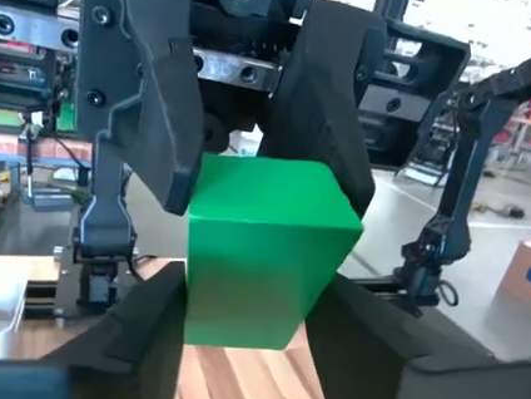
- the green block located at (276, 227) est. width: 3 cm
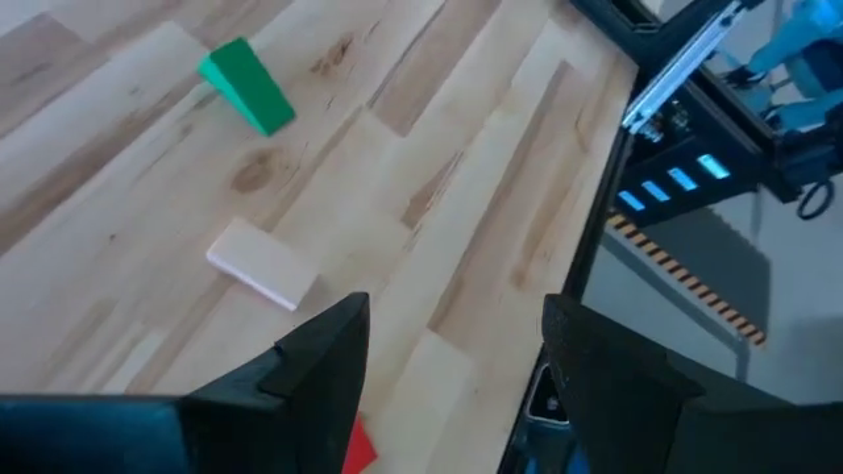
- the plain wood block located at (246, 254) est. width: 3 cm
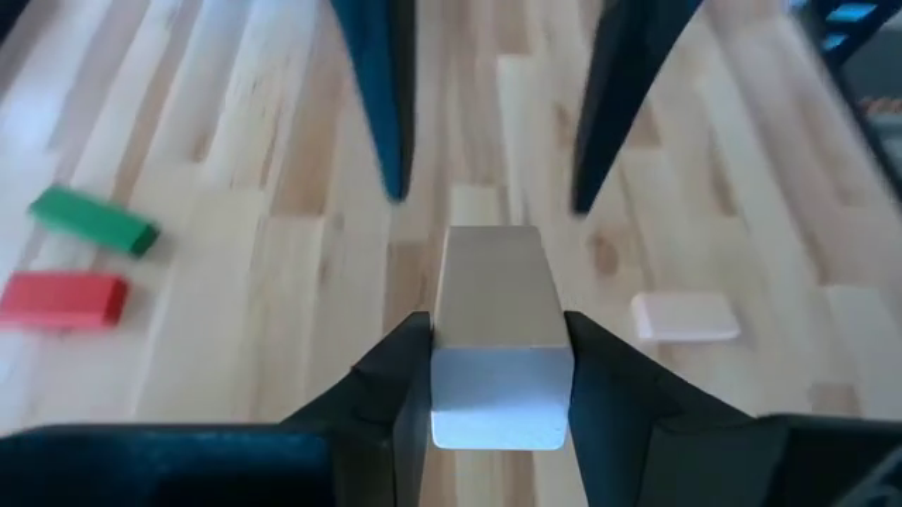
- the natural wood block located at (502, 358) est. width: 3 cm
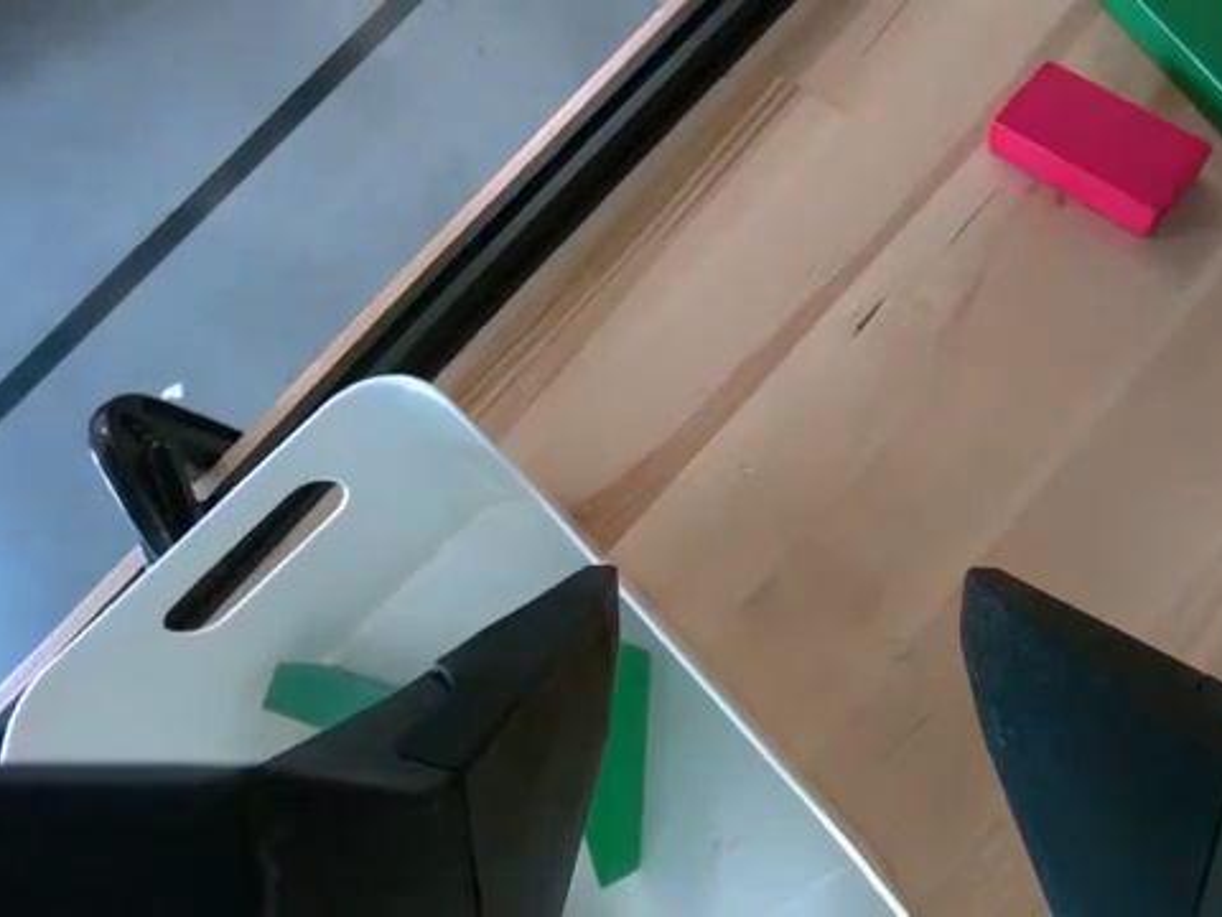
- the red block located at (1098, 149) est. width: 3 cm
